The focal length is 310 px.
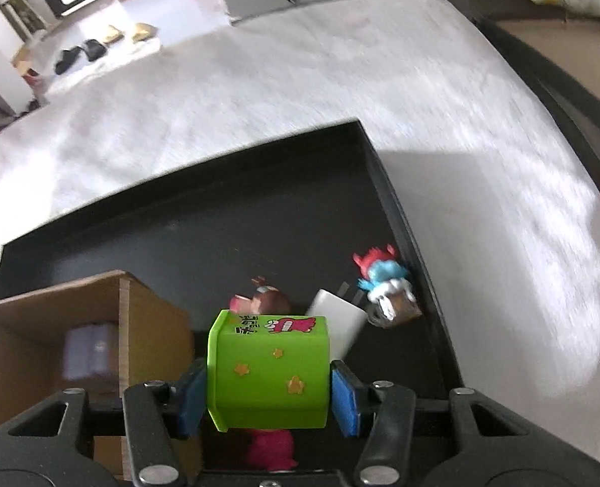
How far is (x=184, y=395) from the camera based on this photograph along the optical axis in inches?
3.54

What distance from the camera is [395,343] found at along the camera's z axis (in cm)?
20.2

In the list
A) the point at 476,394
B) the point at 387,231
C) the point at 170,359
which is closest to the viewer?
the point at 476,394

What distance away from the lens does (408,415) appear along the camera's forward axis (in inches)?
3.01

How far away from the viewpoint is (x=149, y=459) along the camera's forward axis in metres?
0.051

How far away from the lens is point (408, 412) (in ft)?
0.256

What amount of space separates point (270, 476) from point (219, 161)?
236 mm

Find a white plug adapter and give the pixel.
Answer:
[335,320]

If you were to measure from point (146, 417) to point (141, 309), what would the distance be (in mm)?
96

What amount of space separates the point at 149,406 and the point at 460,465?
86 millimetres

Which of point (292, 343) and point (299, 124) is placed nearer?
point (292, 343)

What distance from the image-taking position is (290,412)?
0.116m

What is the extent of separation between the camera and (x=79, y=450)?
0.050 metres

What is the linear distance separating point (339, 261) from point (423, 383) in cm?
10.8

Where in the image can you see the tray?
(178, 227)

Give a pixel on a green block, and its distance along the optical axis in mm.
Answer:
(270, 373), 119 mm

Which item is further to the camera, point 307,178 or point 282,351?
point 307,178

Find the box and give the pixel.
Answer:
(58, 343)

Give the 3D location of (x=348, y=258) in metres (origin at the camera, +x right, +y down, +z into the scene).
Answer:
(0.036, 0.010, 0.229)

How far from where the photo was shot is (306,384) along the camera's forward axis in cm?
11.8

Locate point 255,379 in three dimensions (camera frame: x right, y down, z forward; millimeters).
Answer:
(-18, 55, 118)
